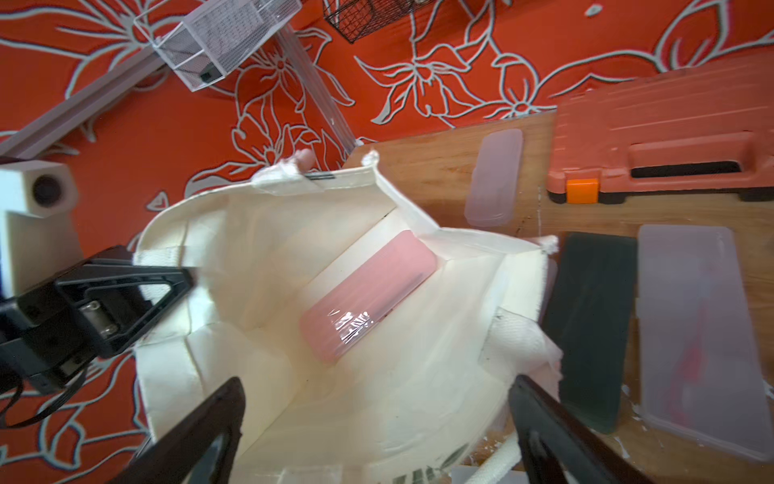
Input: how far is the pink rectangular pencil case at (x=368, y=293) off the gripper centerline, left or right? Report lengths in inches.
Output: left by 0.7 in
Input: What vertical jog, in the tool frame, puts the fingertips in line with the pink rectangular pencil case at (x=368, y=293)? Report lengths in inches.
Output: down by 5.3 in
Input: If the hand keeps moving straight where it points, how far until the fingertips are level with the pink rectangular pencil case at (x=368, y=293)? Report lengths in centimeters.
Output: around 22.8 cm
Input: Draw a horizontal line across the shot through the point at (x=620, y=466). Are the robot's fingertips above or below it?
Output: above
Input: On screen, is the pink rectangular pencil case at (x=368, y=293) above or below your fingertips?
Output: above
